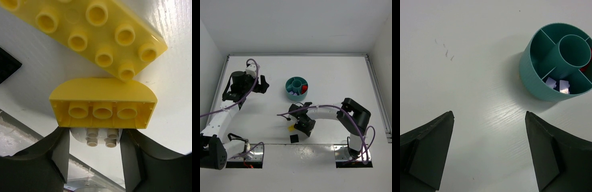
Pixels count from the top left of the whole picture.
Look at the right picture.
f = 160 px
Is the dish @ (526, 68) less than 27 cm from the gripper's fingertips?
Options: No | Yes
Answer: Yes
